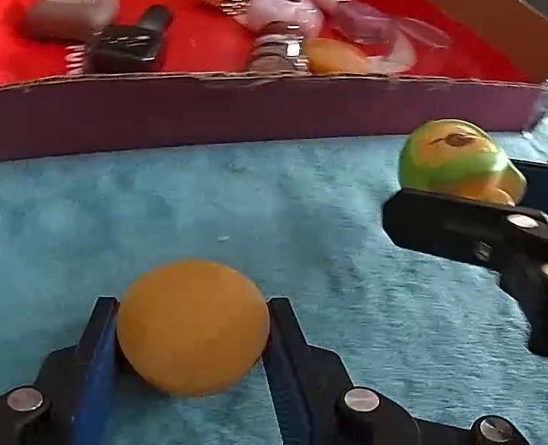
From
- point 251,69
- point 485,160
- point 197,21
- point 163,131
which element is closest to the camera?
point 485,160

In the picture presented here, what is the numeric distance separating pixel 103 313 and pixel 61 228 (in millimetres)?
50

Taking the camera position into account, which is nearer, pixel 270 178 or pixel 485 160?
pixel 485 160

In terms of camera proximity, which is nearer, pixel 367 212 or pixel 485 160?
pixel 485 160

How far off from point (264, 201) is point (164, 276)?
69mm

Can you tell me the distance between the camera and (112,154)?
0.555ft

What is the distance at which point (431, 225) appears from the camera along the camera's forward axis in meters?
0.128

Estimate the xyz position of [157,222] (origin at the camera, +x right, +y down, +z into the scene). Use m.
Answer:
(-0.039, 0.000, 0.152)

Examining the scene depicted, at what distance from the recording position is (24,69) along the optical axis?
189 millimetres

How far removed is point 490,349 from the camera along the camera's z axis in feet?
0.485

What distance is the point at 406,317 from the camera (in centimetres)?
15.0

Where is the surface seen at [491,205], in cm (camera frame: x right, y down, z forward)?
(6.1, -0.4, 11.7)

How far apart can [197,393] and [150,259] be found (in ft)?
0.179

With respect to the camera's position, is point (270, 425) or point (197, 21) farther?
point (197, 21)

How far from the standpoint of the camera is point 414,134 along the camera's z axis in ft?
0.514

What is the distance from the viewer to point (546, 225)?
0.104 m

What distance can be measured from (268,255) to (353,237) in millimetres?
36

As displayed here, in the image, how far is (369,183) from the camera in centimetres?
19.5

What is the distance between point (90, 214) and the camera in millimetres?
147

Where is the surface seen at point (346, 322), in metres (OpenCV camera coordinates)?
(0.023, 0.031, 0.143)

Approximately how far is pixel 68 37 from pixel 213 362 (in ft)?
0.646

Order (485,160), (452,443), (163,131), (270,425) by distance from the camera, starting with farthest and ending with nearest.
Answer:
(163,131), (485,160), (270,425), (452,443)
